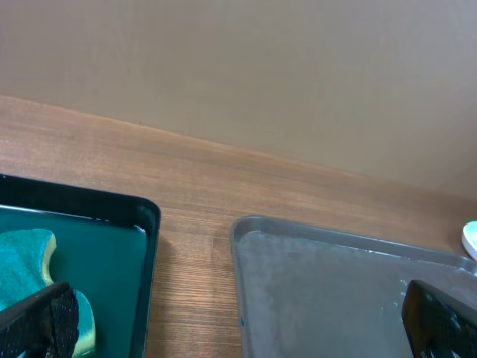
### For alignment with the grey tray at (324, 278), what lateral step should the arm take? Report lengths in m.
Around 0.096m to the right.

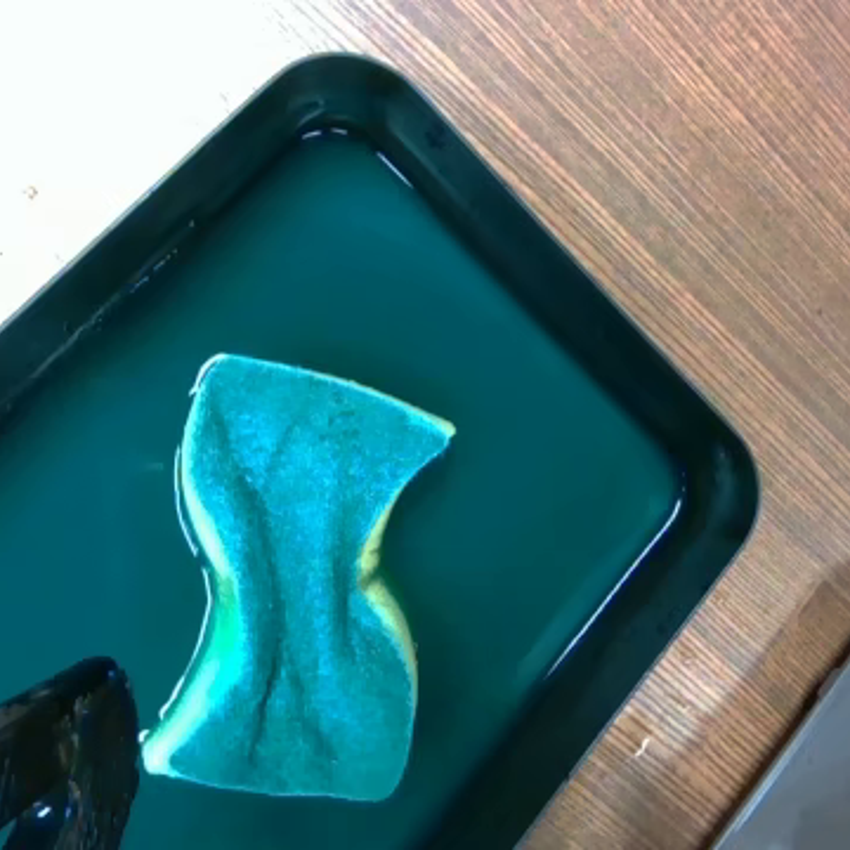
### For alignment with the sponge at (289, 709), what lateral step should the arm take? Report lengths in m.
Around 0.059m to the left.

